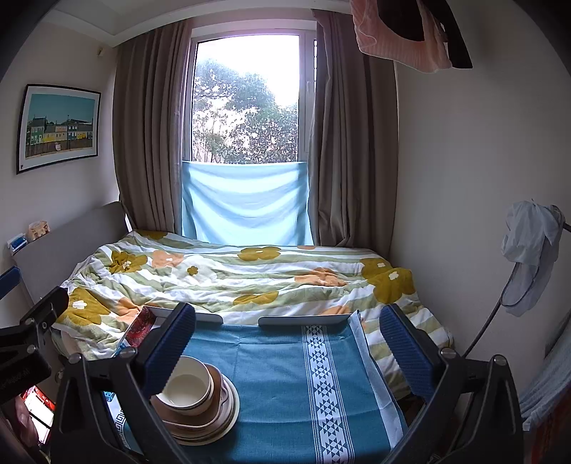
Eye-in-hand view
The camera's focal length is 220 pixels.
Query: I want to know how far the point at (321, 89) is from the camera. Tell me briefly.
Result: The range from the camera to the point at (321, 89) is 47.5 inches.
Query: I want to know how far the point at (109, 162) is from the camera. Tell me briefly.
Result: The range from the camera to the point at (109, 162) is 48.1 inches.
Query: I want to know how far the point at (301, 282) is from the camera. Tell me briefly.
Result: The range from the camera to the point at (301, 282) is 43.4 inches.
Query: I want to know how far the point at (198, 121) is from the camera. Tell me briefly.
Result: The range from the camera to the point at (198, 121) is 56.1 inches.
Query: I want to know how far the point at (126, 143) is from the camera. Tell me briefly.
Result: The range from the camera to the point at (126, 143) is 47.6 inches.
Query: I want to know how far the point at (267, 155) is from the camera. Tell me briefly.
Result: The range from the camera to the point at (267, 155) is 61.9 inches.
